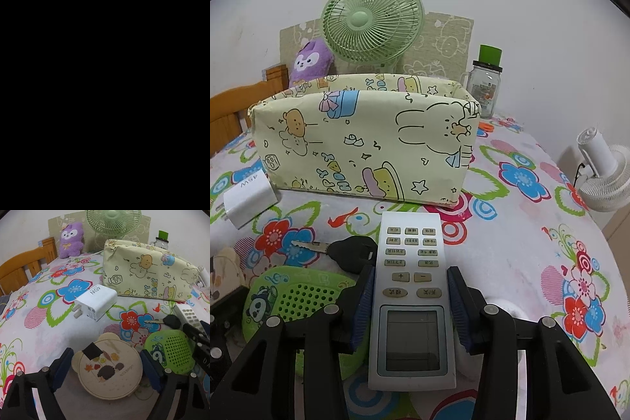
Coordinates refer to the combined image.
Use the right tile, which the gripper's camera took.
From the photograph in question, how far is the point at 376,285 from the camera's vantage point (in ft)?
0.347

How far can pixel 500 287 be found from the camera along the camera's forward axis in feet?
0.432

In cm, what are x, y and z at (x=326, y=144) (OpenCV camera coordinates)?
(-7.2, -5.2, 13.7)

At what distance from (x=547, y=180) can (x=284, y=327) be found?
0.337m

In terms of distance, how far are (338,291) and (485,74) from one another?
485 mm

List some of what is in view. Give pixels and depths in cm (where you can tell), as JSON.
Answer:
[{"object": "black-headed key", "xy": [344, 250], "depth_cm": 13.8}, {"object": "white remote control", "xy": [412, 291], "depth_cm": 10.5}, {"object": "flower-print sheet", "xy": [524, 258], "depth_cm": 15.2}, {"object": "pale yellow cartoon-print box", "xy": [366, 142], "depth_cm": 13.7}, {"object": "green fan", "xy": [373, 29]}, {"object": "white fan", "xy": [612, 174]}]

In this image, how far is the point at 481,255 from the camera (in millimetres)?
151

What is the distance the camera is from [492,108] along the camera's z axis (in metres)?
0.419

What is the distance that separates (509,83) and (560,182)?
1.344ft

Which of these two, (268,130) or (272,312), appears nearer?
(272,312)

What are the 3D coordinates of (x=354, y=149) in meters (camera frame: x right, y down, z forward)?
(-0.050, -0.047, 0.141)

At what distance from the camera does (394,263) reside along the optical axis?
117 mm

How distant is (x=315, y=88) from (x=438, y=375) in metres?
0.319

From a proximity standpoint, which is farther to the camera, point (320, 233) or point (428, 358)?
point (320, 233)

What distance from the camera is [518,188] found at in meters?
0.228

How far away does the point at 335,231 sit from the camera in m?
0.152

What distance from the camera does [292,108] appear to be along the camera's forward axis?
112 mm

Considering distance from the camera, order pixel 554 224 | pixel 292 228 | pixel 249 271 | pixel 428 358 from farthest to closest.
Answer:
pixel 554 224 > pixel 292 228 > pixel 249 271 > pixel 428 358
